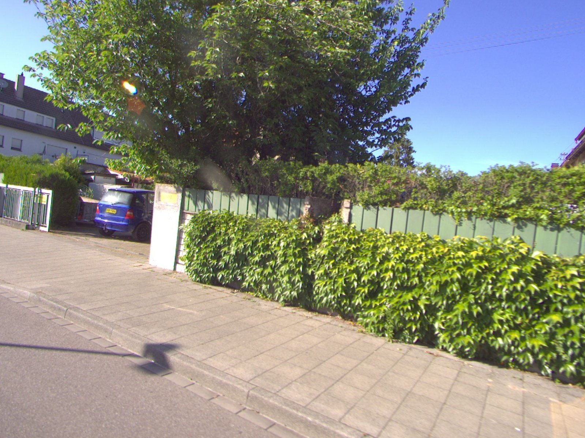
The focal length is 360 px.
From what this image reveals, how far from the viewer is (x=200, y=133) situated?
744 cm

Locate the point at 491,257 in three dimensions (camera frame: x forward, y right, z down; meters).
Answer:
(4.26, 2.39, 0.45)

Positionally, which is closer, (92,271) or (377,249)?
(377,249)

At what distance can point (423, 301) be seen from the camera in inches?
176

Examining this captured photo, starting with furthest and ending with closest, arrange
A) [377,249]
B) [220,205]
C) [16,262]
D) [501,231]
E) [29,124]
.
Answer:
[29,124] → [16,262] → [220,205] → [377,249] → [501,231]

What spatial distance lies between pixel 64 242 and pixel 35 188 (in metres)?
3.34

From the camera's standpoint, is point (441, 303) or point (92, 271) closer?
point (441, 303)

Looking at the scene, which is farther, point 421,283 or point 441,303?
point 421,283

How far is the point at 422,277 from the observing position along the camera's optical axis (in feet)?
15.2

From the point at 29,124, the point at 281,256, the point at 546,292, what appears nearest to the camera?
the point at 546,292

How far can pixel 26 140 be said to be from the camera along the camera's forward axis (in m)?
36.5

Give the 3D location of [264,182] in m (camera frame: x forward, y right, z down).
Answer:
(6.47, -0.50, -0.63)

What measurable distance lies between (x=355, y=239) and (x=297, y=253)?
918mm

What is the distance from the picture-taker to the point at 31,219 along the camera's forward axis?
11.2 m

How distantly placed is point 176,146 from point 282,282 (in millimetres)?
3467

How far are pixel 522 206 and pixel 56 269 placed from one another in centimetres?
770

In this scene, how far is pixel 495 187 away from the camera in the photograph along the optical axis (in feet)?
15.1

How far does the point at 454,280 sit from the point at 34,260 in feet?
26.1

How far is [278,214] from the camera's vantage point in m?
6.11

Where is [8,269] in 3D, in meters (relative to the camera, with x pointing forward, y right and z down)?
(6.66, -5.16, 0.89)

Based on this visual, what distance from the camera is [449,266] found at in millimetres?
4382

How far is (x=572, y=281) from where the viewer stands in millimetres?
3746

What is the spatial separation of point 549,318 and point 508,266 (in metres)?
0.65
